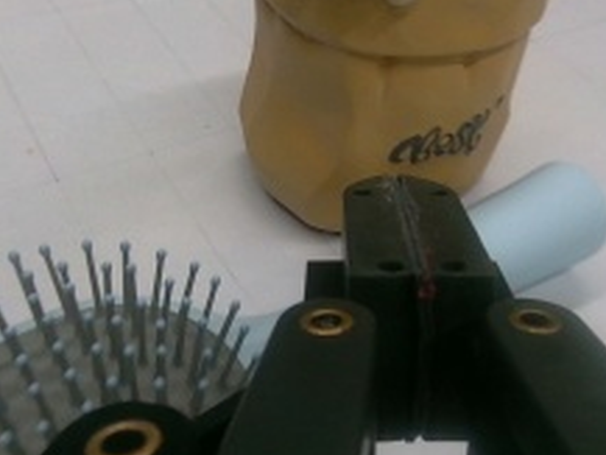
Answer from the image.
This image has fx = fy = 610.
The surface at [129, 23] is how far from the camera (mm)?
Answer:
About 269 millimeters.
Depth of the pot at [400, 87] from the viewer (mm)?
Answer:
About 149 millimeters from the camera.
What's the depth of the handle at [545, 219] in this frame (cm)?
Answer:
Its depth is about 15.8 centimeters.
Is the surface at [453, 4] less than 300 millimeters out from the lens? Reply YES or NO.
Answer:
YES
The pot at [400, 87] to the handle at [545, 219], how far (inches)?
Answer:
Roughly 2.1 inches in a straight line.
